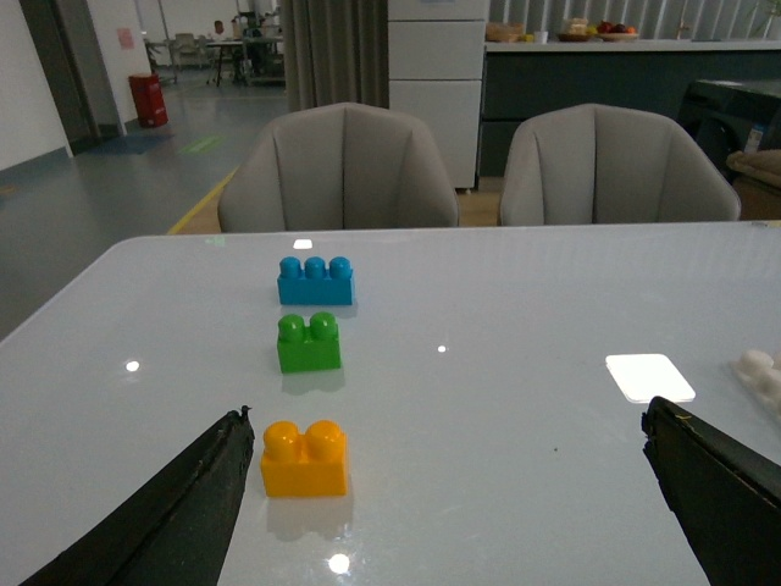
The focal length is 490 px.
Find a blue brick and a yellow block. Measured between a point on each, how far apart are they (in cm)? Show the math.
Blue brick: pixel (315, 280), depth ≈ 62.1 cm
Yellow block: pixel (305, 459), depth ≈ 36.6 cm
Difference across the image ≈ 14.9 cm
Depth difference = 62.1 - 36.6 = 25.5 cm
Total distance = √(difference across the image² + depth difference²) = √(14.9² + 25.5²) = 29.5 cm
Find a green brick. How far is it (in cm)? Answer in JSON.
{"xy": [308, 342], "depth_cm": 49.9}
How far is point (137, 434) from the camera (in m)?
0.452
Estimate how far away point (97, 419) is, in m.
0.470
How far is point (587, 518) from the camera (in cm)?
36.5
